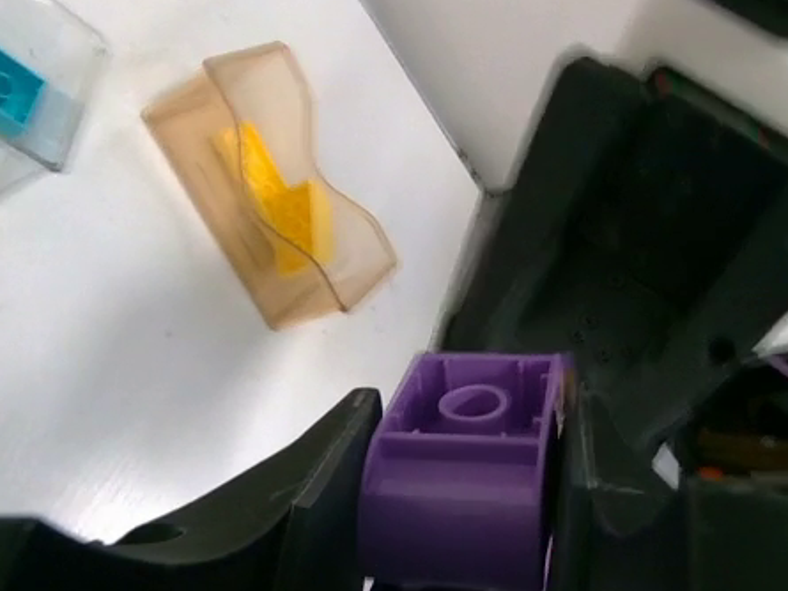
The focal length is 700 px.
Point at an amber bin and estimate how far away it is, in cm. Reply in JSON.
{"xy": [254, 85], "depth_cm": 44.8}
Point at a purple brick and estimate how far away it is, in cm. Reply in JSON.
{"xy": [450, 512], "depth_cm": 11.5}
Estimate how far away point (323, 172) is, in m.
0.543
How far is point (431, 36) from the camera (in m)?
0.739
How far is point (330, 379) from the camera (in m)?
0.492
